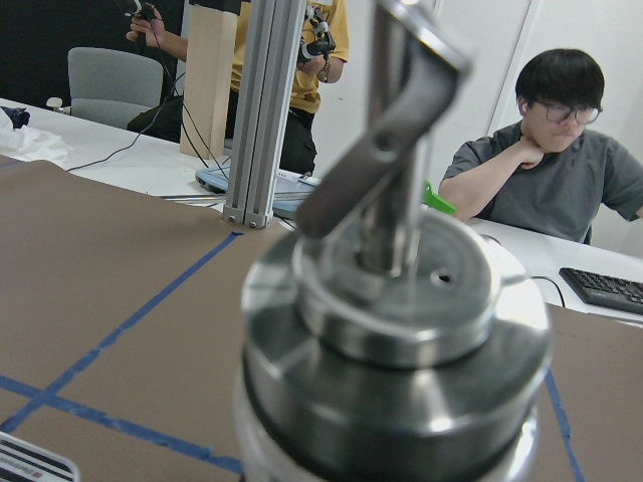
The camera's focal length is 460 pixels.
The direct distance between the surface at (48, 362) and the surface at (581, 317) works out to 0.609 m.
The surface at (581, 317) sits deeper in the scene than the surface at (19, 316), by 0.209 m.
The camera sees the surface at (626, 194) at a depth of 1.234 m.
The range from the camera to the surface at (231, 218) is 0.666 m.
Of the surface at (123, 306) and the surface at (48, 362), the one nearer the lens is the surface at (48, 362).
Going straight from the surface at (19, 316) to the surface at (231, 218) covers 0.310 m.
